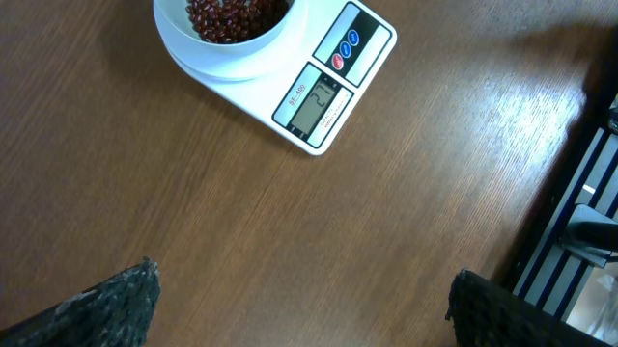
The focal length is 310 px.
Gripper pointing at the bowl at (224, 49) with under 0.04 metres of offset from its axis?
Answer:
no
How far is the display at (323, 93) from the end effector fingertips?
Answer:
0.241 metres
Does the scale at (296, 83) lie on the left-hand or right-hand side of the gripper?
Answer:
left
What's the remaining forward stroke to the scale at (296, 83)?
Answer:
0.241 metres
